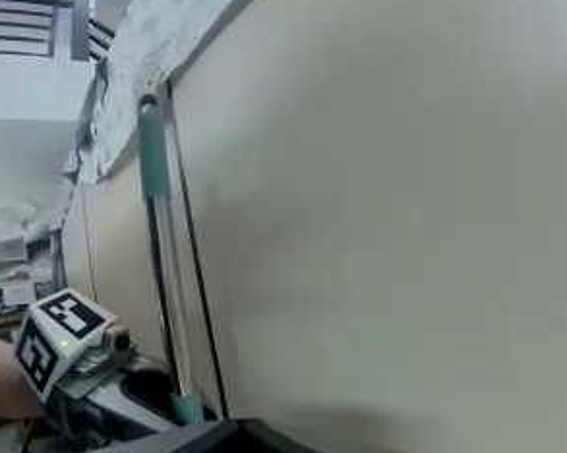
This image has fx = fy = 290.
Q1. Where along the depth axis is the point at (227, 322), counting from the camera (millimeters)?
A1. 337 millimetres.

Q2. Where along the depth axis is the point at (248, 198), counting from the camera (millimeters)?
A2. 300 millimetres.

Q3. Where along the depth axis is the point at (29, 279), counting from the camera (millimeters)?
A3. 2064 millimetres.

